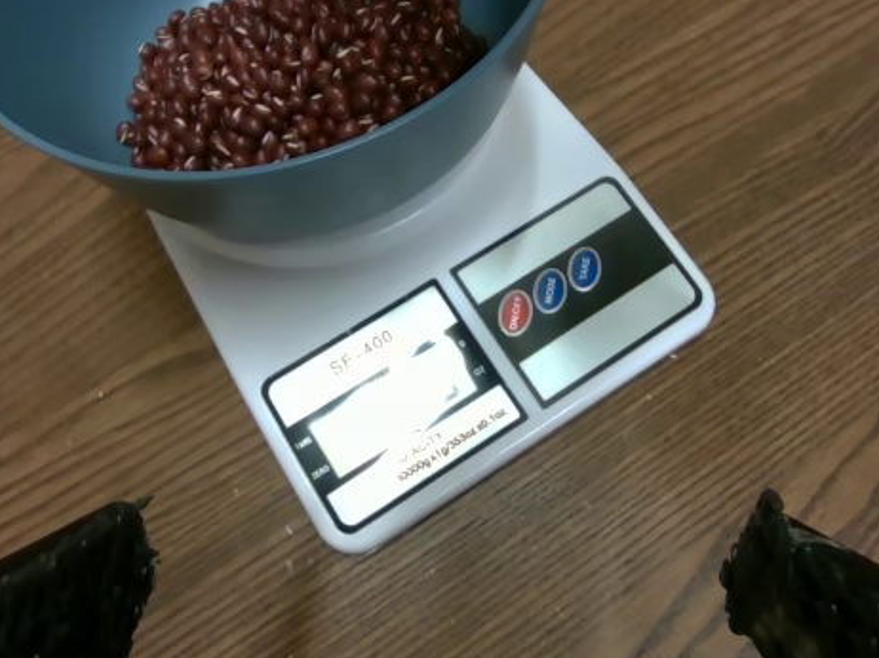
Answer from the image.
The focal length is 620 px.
left or right for the display at x=394, y=402
left
What three-part shift, in the hand's frame, reaches the bowl at x=42, y=35, in centimeters?
left 12.5, up 6.9, forward 13.6
The display at x=394, y=402 — how far ahead of the fingertips along the approach axis, in centimeters? Number only.
9.6
In the direction the gripper is pointing, how far off is the scale at x=423, y=335, in centimeters? Number only.
11.1
how far left-right is the scale at x=423, y=335 relative to the hand
Measure in centimeters.
left 0.9
